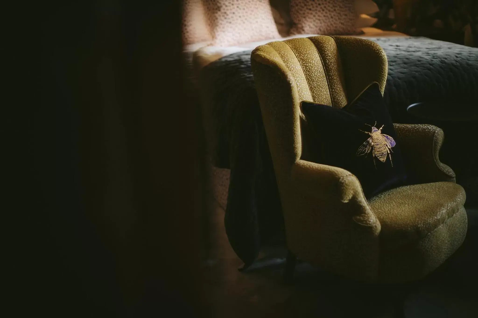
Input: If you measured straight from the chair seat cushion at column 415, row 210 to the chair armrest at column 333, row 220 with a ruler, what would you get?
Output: About 321 millimetres, straight-line.
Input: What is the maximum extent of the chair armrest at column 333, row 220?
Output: About 519 millimetres.
